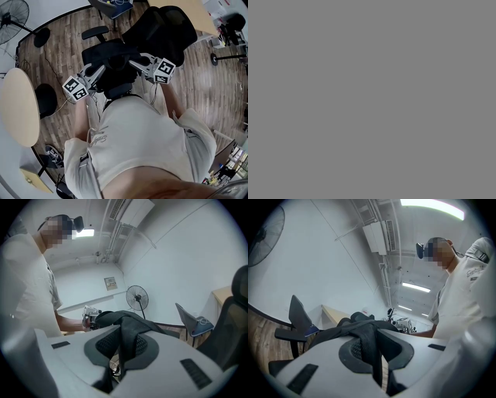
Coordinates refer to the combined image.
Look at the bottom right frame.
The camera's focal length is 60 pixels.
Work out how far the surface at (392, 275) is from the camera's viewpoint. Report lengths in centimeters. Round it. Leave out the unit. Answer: 327
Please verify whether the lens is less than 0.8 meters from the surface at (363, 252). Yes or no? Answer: no
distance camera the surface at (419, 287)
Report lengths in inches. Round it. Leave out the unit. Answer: 81
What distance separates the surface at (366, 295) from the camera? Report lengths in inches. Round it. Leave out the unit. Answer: 101
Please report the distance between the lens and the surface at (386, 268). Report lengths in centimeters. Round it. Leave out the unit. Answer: 208
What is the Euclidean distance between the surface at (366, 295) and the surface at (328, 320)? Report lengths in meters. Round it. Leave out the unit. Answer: 1.71
